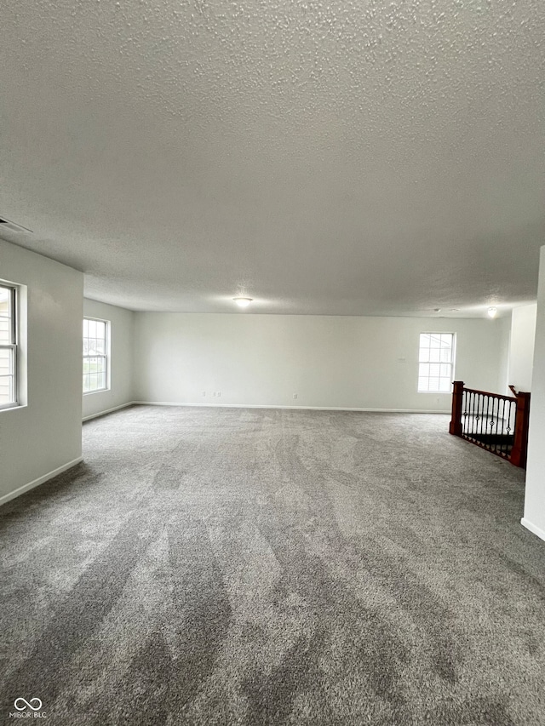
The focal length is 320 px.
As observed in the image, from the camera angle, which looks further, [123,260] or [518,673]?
[123,260]

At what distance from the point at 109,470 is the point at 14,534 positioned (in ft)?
4.65

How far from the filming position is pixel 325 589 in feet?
6.48

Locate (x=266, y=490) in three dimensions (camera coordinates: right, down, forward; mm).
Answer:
(-68, 1357, 3412)

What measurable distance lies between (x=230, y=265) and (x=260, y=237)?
0.99 metres

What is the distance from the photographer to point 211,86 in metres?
1.08

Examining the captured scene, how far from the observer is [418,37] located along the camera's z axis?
0.89 meters

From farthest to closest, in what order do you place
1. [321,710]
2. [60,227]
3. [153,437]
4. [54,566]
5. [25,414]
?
[153,437] > [25,414] > [60,227] > [54,566] > [321,710]

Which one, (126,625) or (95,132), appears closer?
(95,132)

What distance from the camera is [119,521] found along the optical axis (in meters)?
2.74

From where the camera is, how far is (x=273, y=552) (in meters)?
2.34

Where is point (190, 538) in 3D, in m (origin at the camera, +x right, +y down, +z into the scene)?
(-0.64, 1.37, 2.50)

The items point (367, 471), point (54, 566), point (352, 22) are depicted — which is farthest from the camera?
point (367, 471)

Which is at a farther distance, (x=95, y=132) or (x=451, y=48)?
(x=95, y=132)

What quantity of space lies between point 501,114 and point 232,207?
1395 mm

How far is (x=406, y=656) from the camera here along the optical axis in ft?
5.07

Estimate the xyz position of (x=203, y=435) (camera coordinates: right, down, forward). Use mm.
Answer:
(-1214, 1266, 5617)

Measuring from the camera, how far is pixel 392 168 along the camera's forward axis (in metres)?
1.55

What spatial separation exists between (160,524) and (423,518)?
2300mm

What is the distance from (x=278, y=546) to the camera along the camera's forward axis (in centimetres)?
241

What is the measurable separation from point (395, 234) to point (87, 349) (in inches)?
251

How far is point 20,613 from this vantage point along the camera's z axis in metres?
1.76

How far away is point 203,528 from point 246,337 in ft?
20.0
